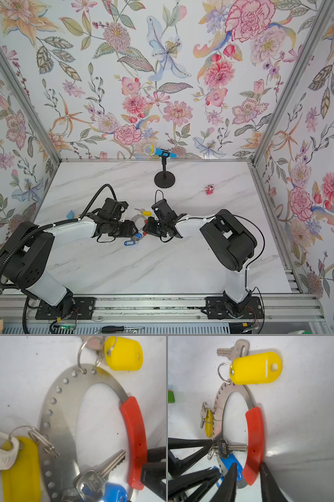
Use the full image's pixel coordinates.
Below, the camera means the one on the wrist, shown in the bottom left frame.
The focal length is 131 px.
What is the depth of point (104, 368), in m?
0.10
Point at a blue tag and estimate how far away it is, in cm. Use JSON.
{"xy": [105, 498], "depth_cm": 10.8}
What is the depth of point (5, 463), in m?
0.08
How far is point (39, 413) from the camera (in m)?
0.09
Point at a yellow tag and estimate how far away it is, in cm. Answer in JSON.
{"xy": [21, 479], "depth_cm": 8.6}
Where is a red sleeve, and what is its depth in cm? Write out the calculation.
Pixel: (134, 434)
Edge pixels: (130, 396), (140, 490)
Size in pixels = sqrt((140 - 130)^2 + (490 - 396)^2) = 95 px
Physical size ≈ 8.1 cm
Depth = focal length * physical size / size in pixels = 131 * 8.1 / 95 = 11.2 cm
